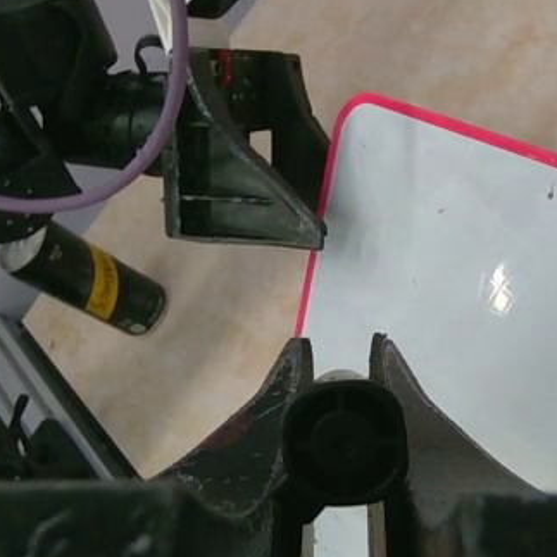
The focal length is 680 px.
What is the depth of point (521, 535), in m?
0.04
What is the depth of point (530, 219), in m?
0.30
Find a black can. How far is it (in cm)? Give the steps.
Location: (57, 262)
Endpoints: (69, 303), (99, 249)
Size in pixels = √((99 − 69)² + (303 − 249)²) = 62 px
Real size ≈ 5.2 cm
Depth = focal length × real size / size in pixels = 680 × 5.2 / 62 = 57.0 cm
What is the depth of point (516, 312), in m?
0.31
